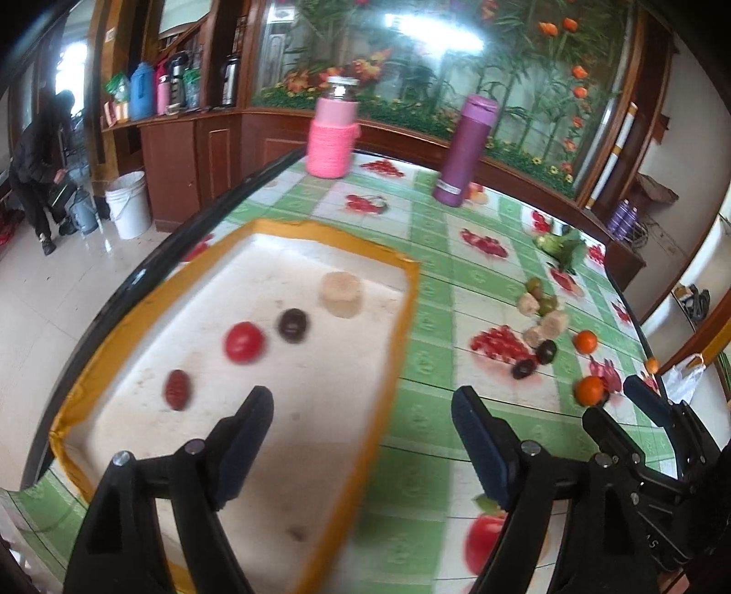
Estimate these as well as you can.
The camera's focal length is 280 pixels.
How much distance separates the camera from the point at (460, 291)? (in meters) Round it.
0.31

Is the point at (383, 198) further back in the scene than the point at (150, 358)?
Yes

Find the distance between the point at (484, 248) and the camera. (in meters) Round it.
0.40

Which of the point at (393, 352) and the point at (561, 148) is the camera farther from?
point at (561, 148)

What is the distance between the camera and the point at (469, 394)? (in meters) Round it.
0.10

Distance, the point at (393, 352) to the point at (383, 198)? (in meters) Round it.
0.31

